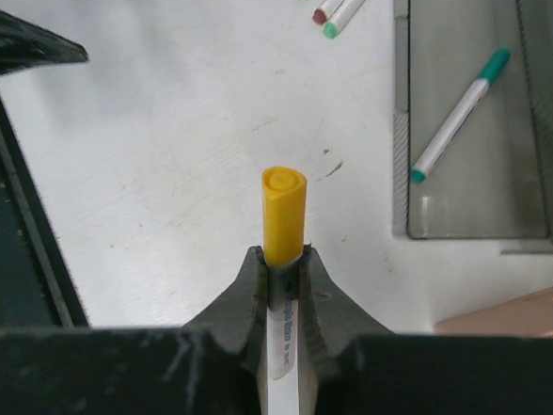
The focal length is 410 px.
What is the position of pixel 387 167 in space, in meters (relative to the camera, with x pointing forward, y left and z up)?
(0.322, -0.089, 0.032)

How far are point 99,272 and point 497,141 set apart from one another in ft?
1.103

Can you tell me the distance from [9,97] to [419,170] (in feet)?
1.157

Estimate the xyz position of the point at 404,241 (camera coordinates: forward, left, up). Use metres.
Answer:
(0.314, -0.101, -0.026)

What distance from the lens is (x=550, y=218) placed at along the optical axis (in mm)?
248

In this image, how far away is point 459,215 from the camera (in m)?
0.311

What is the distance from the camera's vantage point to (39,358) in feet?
0.110

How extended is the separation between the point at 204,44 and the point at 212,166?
0.348 feet

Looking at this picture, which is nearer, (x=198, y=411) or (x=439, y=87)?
(x=198, y=411)

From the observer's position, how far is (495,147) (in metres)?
0.313

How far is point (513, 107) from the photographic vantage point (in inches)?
12.38

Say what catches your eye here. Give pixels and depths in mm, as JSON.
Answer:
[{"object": "teal-capped marker", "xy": [459, 114], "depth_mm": 301}, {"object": "yellow cap", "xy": [283, 202], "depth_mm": 108}]

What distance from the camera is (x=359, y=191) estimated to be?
1.056 feet

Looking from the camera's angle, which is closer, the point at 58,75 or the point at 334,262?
the point at 334,262

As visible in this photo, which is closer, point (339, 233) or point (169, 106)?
point (339, 233)

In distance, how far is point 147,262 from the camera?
1.090ft

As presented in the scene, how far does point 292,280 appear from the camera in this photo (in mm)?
120

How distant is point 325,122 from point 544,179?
161mm
